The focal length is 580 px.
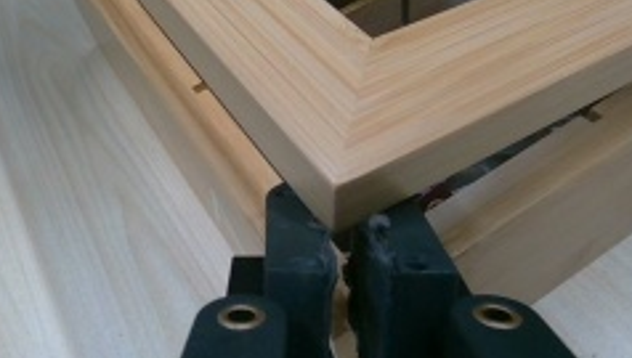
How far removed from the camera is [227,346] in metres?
0.064

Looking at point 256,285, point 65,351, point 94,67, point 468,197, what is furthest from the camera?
point 94,67

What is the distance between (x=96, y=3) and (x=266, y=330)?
0.160m

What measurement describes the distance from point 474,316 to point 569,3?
2.30 inches

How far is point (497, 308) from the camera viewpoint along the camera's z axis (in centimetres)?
7.1

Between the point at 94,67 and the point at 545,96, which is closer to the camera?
the point at 545,96

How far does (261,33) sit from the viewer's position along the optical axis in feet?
0.317

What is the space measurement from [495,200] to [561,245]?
0.064 m

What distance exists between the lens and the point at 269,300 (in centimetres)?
7.1

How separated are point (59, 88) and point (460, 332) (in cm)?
26.3

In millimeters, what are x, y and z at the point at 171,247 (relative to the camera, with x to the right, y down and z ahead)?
(-55, 26, 216)

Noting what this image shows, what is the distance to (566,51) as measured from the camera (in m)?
0.091

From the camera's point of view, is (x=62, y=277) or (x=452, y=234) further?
(x=62, y=277)

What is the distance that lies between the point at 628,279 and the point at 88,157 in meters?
0.213

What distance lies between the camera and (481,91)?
0.282ft

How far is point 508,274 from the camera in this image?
0.142m

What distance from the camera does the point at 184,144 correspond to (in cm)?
17.1

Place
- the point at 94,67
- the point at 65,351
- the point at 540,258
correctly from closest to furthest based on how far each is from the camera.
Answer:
the point at 540,258
the point at 65,351
the point at 94,67

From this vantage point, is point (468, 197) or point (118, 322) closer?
point (468, 197)

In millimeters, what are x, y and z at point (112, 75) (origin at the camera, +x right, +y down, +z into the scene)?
(-100, -51, 280)

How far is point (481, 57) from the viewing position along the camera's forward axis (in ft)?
0.296

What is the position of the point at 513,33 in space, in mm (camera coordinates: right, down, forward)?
(31, -23, 94)

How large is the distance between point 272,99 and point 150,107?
0.134 meters
